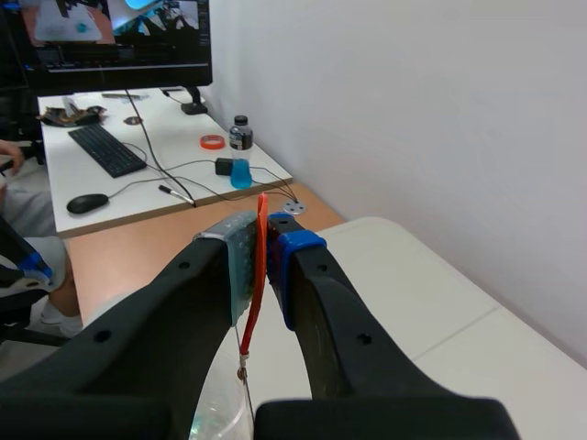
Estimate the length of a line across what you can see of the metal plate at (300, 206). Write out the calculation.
Actual span: about 7.2 cm
Opposite edges: (282, 208), (306, 208)
Span in the image = 306 - 282 = 24 px
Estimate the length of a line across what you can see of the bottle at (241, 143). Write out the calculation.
Actual span: about 22.5 cm
Opposite edges: (241, 115), (241, 188)
Span in the image = 188 - 115 = 73 px
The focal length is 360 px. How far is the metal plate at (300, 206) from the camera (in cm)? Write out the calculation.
Depth = focal length * actual span / span in the image = 360 * 7.2 / 24 = 108.0 cm
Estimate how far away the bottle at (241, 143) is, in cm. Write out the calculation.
Depth = focal length * actual span / span in the image = 360 * 22.5 / 73 = 111.0 cm
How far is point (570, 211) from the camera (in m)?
0.543
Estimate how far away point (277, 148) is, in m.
1.260
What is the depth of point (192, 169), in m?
1.192
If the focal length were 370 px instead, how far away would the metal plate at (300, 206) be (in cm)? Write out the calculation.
Depth = focal length * actual span / span in the image = 370 * 7.2 / 24 = 111.0 cm
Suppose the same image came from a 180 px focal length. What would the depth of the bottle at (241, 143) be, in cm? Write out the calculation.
Depth = focal length * actual span / span in the image = 180 * 22.5 / 73 = 55.5 cm
